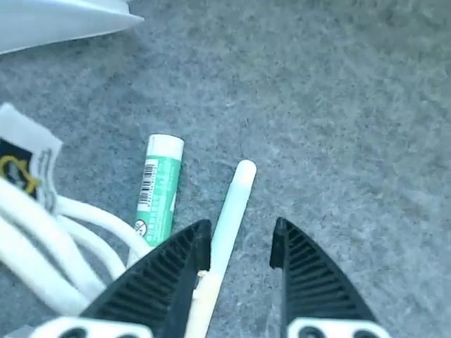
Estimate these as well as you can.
Determine whether the green glue stick is narrower than 3 cm.

Yes

If you measured straight from the white pen at (236, 193) to the green glue stick at (161, 186) with a ruler, what would you get? Answer in centimetres.

4.0 cm

So how long's the green glue stick? Answer in centimetres.

5.8 cm

Find the distance between the white pen and the camera. Answer in centimetres.

17.2 cm

Please tell me the depth of the green glue stick as seen from the camera. Answer in centimetres.

16.8 cm

